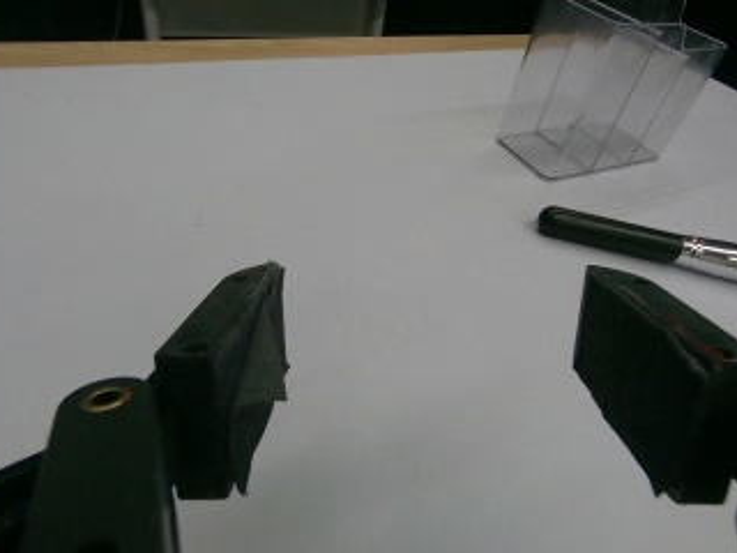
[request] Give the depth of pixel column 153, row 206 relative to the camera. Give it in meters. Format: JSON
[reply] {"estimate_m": 0.251}
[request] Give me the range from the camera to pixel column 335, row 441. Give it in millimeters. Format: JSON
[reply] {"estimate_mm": 174}
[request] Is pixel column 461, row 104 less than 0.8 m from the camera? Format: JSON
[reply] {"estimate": true}
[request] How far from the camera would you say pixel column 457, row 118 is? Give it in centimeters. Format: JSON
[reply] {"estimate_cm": 38.2}
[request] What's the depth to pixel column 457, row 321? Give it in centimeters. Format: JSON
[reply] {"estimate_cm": 22.6}
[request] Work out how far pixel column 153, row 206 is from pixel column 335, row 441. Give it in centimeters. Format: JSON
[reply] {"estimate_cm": 15.4}
